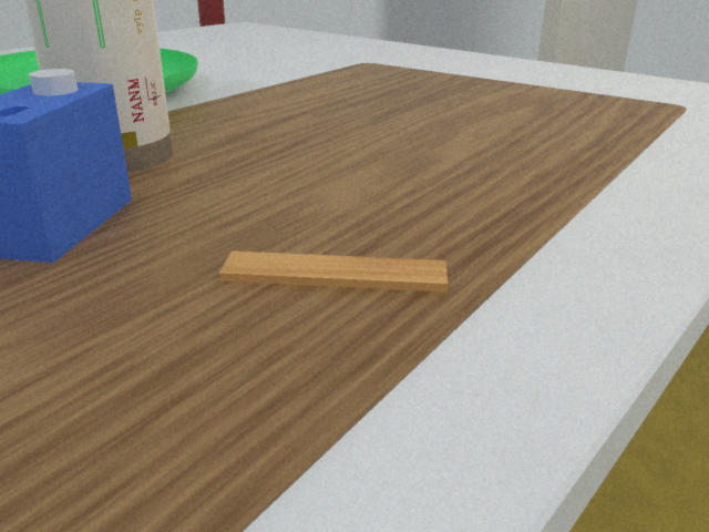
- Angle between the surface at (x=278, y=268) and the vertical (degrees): 90°
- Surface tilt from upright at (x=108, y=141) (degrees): 0°
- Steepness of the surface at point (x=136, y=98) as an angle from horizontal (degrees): 90°
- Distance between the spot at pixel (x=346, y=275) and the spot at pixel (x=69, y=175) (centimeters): 13 cm
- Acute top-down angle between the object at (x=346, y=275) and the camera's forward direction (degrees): 85°
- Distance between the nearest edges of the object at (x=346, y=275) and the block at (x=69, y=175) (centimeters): 8 cm
